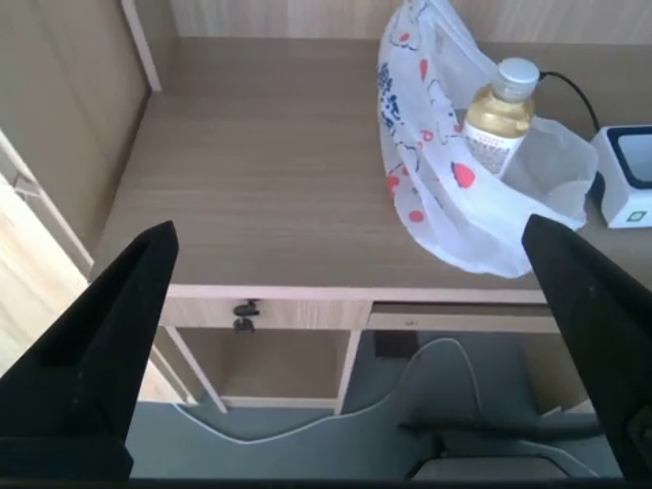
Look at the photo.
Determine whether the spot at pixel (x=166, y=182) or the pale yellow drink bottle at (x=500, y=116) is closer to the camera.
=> It's the pale yellow drink bottle at (x=500, y=116).
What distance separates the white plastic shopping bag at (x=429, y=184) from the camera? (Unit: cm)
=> About 44.9 centimetres.
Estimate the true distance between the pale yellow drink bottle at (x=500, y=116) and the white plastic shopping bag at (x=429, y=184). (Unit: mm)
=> Looks like 87 millimetres.
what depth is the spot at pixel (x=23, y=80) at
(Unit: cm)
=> Roughly 36.4 centimetres from the viewpoint.
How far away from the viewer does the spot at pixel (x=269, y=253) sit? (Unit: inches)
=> The depth is 18.0 inches.
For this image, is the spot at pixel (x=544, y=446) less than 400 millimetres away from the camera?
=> no
